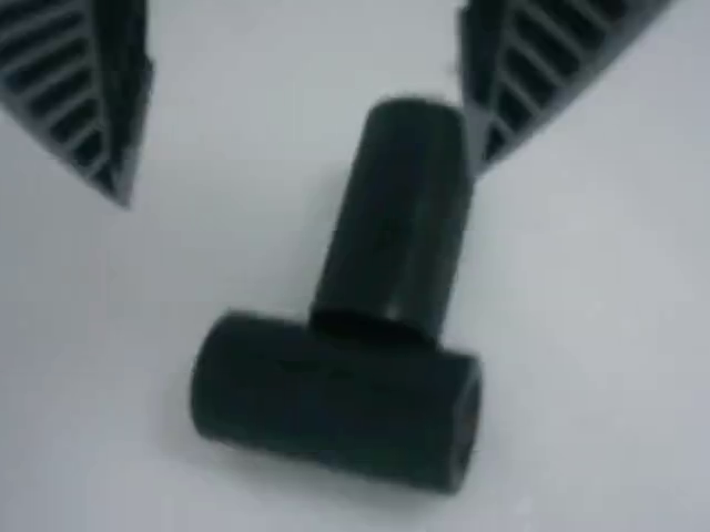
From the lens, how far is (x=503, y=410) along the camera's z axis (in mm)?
193

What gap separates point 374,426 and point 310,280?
2.03 inches

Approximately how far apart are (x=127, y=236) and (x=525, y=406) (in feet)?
0.510

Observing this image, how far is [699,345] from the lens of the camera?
7.27 inches

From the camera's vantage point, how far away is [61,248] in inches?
6.44

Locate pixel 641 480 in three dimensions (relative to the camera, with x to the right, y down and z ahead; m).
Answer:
(0.121, 0.091, 0.207)

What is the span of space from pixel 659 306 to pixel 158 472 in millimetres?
197

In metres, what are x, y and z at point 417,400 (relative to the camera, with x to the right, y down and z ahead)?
(0.021, 0.043, 0.151)

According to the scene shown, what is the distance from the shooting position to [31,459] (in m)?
0.193

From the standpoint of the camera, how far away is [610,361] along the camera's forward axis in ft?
0.612

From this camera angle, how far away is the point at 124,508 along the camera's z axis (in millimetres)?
203

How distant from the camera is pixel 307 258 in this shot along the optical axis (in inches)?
6.68

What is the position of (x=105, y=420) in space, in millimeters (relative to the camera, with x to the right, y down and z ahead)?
(-90, 60, 188)

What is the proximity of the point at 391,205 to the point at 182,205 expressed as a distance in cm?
6.7

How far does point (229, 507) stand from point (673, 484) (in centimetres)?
18.4

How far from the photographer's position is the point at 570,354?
0.185 m

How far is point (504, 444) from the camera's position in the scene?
199 mm

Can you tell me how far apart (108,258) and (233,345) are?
51 millimetres
